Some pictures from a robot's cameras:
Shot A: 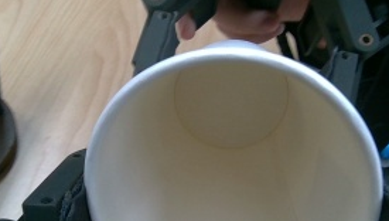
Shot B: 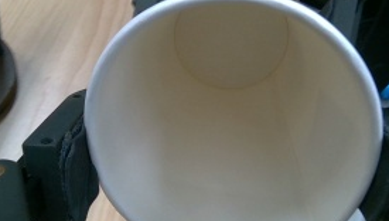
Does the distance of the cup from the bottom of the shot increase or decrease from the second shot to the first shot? decrease
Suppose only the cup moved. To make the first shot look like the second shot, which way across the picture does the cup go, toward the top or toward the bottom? toward the top
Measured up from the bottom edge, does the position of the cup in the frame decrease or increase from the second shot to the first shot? decrease
